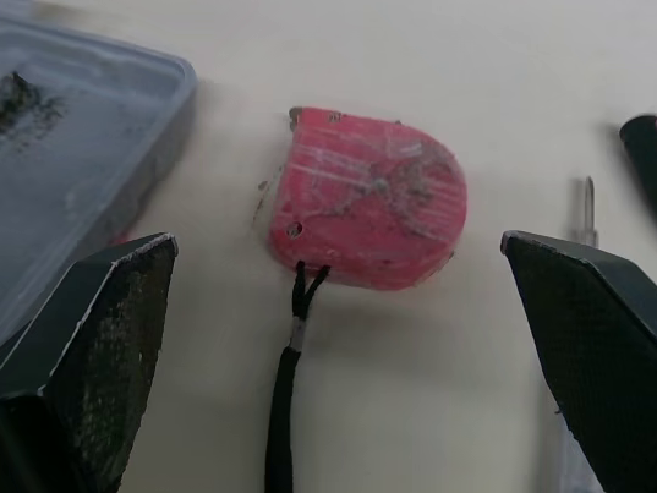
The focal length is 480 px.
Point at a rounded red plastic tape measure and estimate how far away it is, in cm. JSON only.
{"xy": [372, 202], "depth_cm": 14.6}
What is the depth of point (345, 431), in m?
0.116
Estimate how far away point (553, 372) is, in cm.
8.3
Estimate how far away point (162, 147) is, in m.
0.157
